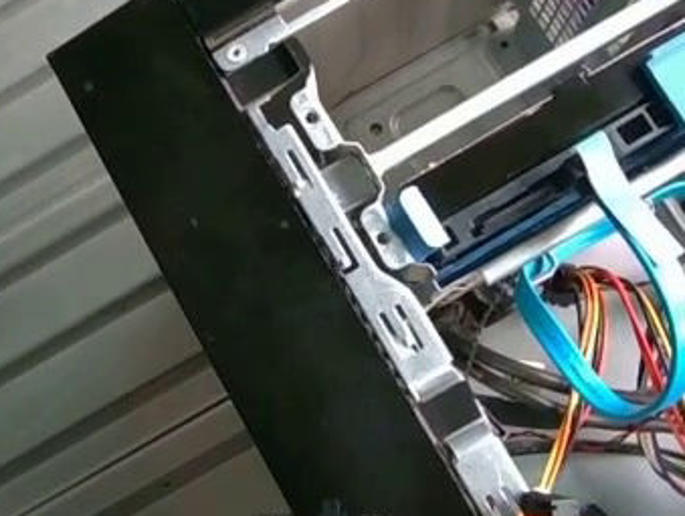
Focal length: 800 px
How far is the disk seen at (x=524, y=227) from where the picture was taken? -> 8.2 inches
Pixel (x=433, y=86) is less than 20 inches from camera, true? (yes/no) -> yes
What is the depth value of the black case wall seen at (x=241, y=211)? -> 7.3 inches
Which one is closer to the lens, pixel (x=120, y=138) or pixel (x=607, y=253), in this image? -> pixel (x=120, y=138)
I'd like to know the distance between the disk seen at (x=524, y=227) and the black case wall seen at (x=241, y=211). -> 2.9 inches
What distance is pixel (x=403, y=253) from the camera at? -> 7.9 inches
